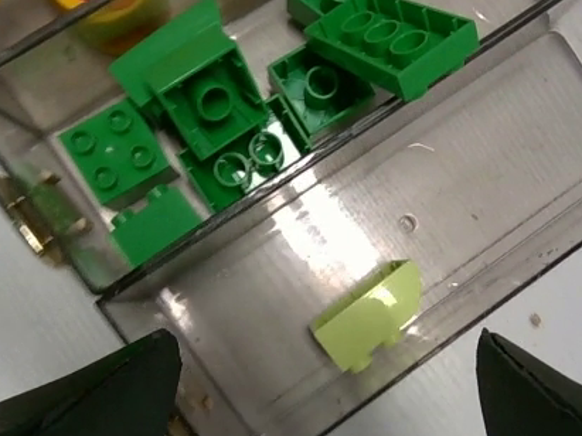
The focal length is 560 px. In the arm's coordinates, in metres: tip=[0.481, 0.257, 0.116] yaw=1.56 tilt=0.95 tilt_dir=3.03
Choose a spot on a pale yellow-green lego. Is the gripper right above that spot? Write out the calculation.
Pale yellow-green lego: at (370, 317)
Spot straight below the gripper: (306, 333)
Error right in the image ≈ 0.023 m
Error up in the image ≈ 0.007 m
Image right, in the arm's axes = (cos(yaw), sin(yaw)) = (cos(1.56), sin(1.56)) = (0.011, 1.000)
Image up, in the arm's axes = (-sin(yaw), cos(yaw)) = (-1.000, 0.011)
Move = error right × image right + error up × image up = 0.023 × (0.011, 1.000) + 0.007 × (-1.000, 0.011) = (-0.007, 0.023) m
New position = tip + move = (0.481, 0.257) + (-0.007, 0.023) = (0.474, 0.280) m
Distance to move = √((-0.007)² + 0.023²) = 0.024 m
Lined up (within 0.02 m)? 0.024 ≥ 0.02, so no
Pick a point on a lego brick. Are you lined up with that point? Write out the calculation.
Lego brick: at (398, 44)
Spot straight below the gripper: (306, 333)
Error right in the image ≈ 0.025 m
Error up in the image ≈ 0.098 m
Image right, in the arm's axes = (cos(yaw), sin(yaw)) = (cos(1.56), sin(1.56)) = (0.011, 1.000)
Image up, in the arm's axes = (-sin(yaw), cos(yaw)) = (-1.000, 0.011)
Move = error right × image right + error up × image up = 0.025 × (0.011, 1.000) + 0.098 × (-1.000, 0.011) = (-0.098, 0.026) m
New position = tip + move = (0.481, 0.257) + (-0.098, 0.026) = (0.383, 0.283) m
Distance to move = √((-0.098)² + 0.026²) = 0.101 m
Lined up (within 0.02 m)? 0.101 ≥ 0.02, so no
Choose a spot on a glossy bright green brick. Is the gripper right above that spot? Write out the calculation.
Glossy bright green brick: at (115, 150)
Spot straight below the gripper: (306, 333)
Error right in the image ≈ -0.076 m
Error up in the image ≈ 0.070 m
Image right, in the arm's axes = (cos(yaw), sin(yaw)) = (cos(1.56), sin(1.56)) = (0.011, 1.000)
Image up, in the arm's axes = (-sin(yaw), cos(yaw)) = (-1.000, 0.011)
Move = error right × image right + error up × image up = -0.076 × (0.011, 1.000) + 0.070 × (-1.000, 0.011) = (-0.071, -0.075) m
New position = tip + move = (0.481, 0.257) + (-0.071, -0.075) = (0.410, 0.182) m
Distance to move = √((-0.071)² + (-0.075)²) = 0.103 m
Lined up (within 0.02 m)? 0.103 ≥ 0.02, so no
